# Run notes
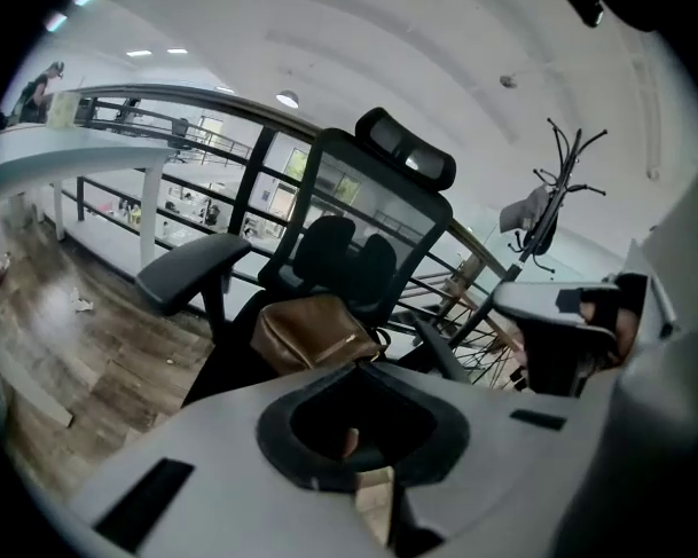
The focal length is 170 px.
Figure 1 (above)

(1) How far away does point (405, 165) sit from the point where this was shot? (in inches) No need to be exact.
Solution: 19
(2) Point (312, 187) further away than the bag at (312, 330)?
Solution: Yes.
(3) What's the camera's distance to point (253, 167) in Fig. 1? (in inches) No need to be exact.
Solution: 23
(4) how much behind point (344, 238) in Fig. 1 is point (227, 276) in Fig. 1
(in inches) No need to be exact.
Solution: 11
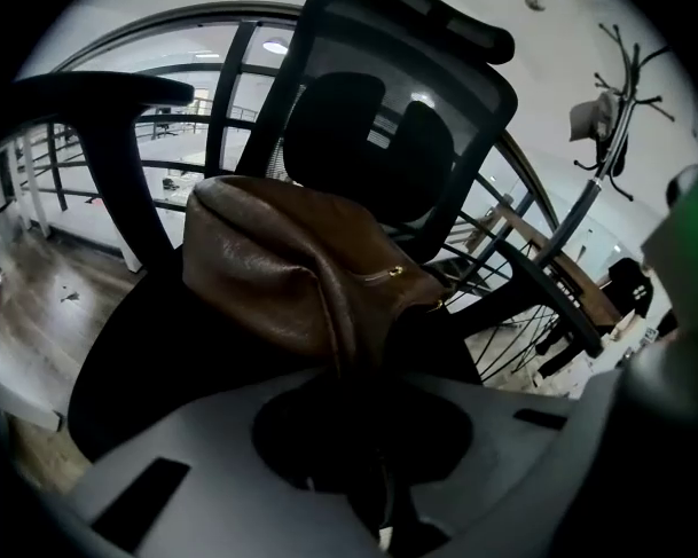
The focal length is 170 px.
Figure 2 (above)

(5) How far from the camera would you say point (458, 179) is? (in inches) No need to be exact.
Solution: 11
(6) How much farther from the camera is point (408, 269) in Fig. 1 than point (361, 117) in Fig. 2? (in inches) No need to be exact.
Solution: 13
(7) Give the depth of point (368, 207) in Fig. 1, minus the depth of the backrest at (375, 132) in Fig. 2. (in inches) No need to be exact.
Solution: 10
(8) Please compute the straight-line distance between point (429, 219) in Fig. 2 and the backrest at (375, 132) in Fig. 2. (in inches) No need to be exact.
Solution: 8
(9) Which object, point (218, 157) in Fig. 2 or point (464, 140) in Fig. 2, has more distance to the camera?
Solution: point (218, 157) in Fig. 2
